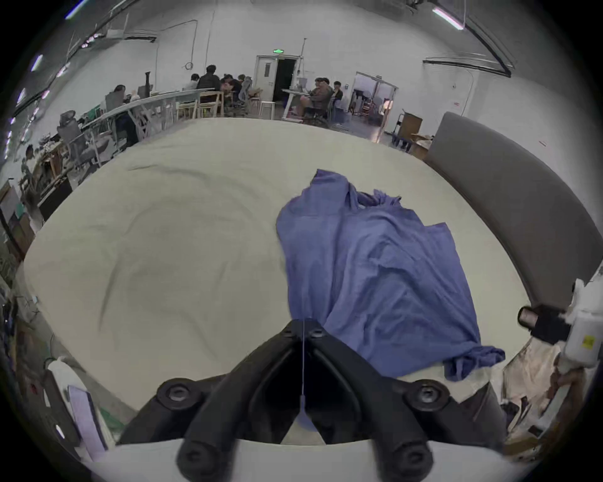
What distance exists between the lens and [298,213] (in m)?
0.35

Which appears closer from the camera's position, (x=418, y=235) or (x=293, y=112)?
(x=418, y=235)

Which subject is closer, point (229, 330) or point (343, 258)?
point (229, 330)

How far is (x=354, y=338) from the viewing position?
19.5 centimetres

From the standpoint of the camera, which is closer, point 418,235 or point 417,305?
point 417,305

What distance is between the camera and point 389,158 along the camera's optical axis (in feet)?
2.89

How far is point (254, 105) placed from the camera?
165.69 inches

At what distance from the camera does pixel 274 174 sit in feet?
1.52

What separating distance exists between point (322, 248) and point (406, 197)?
1.435 feet

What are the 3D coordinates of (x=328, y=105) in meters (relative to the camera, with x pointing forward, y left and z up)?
(3.362, -0.621, 3.183)

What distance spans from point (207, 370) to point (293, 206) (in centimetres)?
31.8

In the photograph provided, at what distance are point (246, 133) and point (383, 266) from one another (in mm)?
843

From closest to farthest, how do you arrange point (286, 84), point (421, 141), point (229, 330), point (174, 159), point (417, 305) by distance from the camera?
point (229, 330)
point (417, 305)
point (174, 159)
point (421, 141)
point (286, 84)

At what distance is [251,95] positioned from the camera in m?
4.00

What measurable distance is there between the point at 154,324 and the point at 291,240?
9.64 inches

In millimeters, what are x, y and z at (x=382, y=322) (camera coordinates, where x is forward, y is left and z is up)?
(214, -111, -112)

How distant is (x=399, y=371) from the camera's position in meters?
0.17

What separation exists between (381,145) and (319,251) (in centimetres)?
127.5

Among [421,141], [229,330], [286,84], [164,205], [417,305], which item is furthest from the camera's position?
[286,84]

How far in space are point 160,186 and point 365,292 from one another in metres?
0.52

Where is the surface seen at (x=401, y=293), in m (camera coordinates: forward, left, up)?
(0.246, -0.156, -0.082)

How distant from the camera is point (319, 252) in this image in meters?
0.28

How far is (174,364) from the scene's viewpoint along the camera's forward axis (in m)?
0.14
